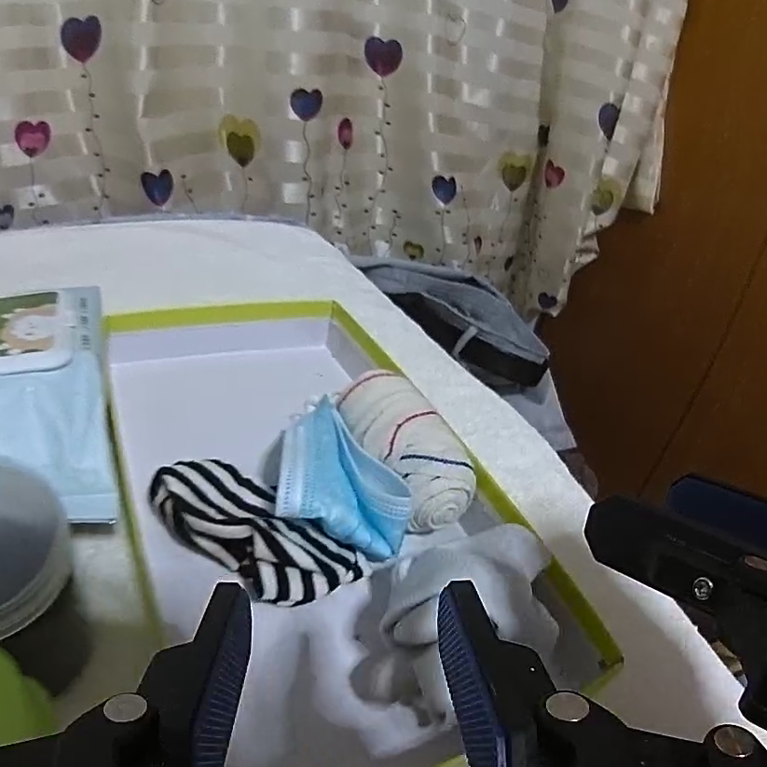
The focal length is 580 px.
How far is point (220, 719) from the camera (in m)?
0.09
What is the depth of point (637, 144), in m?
0.78
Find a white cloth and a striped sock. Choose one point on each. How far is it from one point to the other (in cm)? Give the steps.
White cloth: pixel (380, 406), depth ~ 26.0 cm
Striped sock: pixel (287, 562), depth ~ 20.9 cm
Difference in the image plane ~ 7.2 cm
Depth difference = 26.0 - 20.9 = 5.1 cm
Total distance = sqrt(difference in the image plane**2 + depth difference**2) = sqrt(7.2**2 + 5.1**2) = 8.8 cm
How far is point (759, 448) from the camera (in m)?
0.74
